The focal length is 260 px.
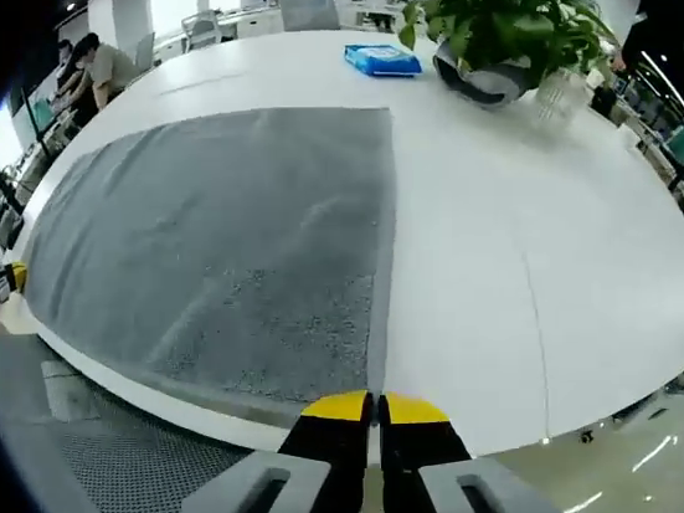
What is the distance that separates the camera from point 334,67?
431 mm

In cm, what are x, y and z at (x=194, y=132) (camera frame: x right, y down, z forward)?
(-21.5, -17.8, 30.2)

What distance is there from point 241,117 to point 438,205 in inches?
11.42

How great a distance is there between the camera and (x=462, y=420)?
0.125 m

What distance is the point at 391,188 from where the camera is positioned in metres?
0.227

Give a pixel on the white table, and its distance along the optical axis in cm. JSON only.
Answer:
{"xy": [522, 262], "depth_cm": 18.6}

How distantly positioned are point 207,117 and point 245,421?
39.7 centimetres

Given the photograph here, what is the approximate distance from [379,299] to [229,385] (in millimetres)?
113

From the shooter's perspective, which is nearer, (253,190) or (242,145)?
(253,190)

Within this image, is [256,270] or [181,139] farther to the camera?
[181,139]

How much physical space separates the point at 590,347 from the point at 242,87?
0.613m

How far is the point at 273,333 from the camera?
0.156m

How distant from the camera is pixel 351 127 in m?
0.286

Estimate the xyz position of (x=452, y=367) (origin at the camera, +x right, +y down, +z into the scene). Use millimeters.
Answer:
(69, 70, 144)

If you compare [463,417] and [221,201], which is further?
[221,201]

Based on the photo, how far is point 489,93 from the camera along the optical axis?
0.349m

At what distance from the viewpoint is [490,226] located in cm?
20.6

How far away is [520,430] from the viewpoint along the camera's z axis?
0.376 feet
